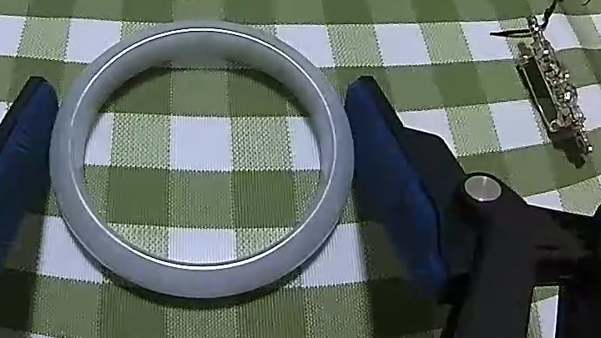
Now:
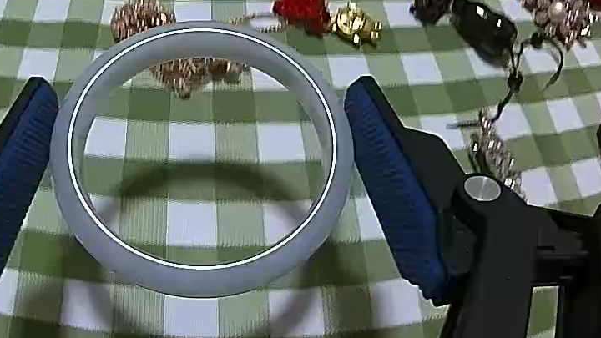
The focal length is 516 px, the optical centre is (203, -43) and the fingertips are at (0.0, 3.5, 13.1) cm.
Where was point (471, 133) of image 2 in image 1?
[518, 42]
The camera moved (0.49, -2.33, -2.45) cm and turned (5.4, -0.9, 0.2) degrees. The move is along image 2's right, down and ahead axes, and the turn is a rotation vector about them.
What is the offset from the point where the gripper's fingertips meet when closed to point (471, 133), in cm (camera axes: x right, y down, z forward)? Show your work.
Same point in image 1: (518, 42)
Lens distortion: large, but it has little effect on this depth
Corrected for the turn = (518, 42) rotated by (-5.4, 0.9, -0.2) degrees = (536, 93)
Disparity in x = 536 − 471 = 65 px
Pixels from centre = 536 − 203 = 333 px
Depth = (focal length × move right − pixels from centre × move ahead) / disparity = (516 × 0.49 − 333 × (-2.45)) / 65 = (252.84 − (-815.85)) / 65 = 1068.69 / 65 = 16.4 cm
Right of the camera ≈ 9.9 cm
Down from the camera ≈ 6.6 cm
From the fingertips = (right, down, depth) − fingertips = (9.9, 6.6, 16.4) − (0.0, 3.5, 13.1) = (9.9, 3.1, 3.3) cm
Between the fingers? no
